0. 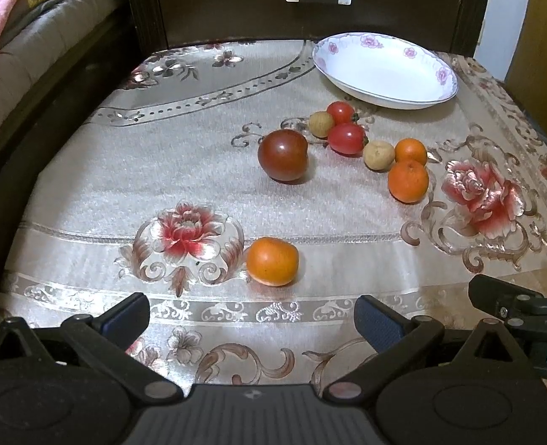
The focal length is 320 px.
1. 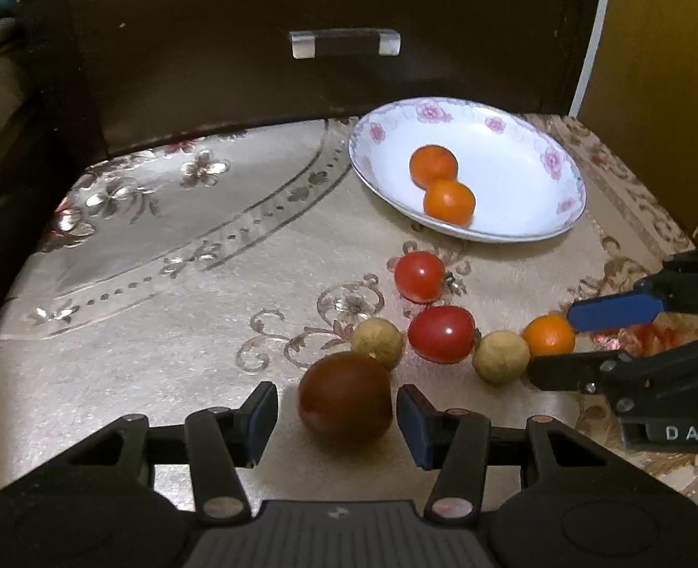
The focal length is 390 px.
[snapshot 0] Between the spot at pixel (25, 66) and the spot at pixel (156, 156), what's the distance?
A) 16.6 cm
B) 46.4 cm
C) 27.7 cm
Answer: A
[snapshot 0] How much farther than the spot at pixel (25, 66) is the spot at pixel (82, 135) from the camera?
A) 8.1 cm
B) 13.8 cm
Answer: A
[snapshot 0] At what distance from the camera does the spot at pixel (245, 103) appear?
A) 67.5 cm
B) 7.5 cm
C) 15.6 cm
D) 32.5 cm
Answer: D
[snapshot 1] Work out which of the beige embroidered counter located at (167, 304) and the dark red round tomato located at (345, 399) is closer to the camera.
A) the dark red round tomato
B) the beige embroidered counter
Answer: A
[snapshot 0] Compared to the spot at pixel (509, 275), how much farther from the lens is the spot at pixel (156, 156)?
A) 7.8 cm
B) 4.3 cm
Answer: A
